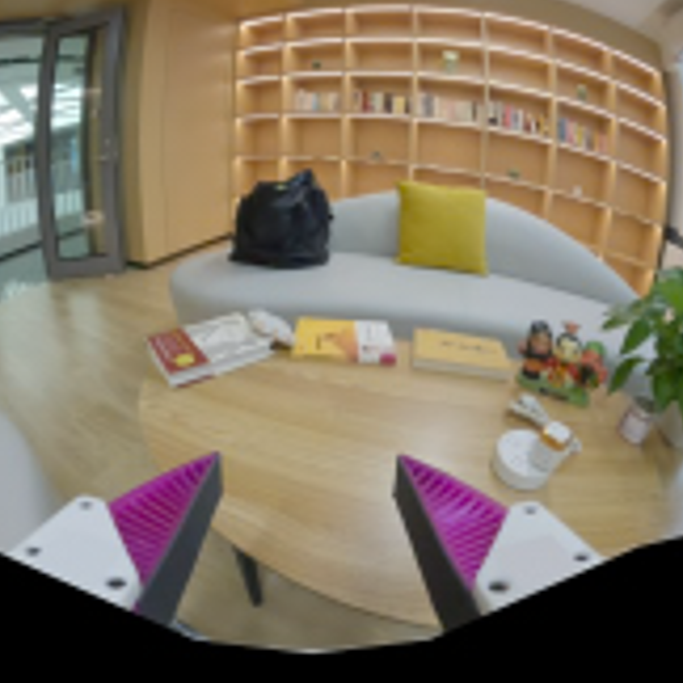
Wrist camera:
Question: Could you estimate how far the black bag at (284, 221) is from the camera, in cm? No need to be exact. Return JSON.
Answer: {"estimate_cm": 123}

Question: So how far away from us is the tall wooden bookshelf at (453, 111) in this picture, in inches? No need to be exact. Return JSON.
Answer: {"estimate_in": 94}

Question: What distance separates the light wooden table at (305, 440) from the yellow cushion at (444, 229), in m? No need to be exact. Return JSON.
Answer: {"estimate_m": 1.20}

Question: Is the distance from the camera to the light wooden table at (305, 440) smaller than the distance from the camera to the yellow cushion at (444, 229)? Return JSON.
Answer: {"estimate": true}

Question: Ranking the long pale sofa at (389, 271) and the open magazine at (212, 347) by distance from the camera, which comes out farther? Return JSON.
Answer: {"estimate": "long pale sofa"}

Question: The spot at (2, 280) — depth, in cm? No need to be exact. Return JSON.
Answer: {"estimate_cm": 212}

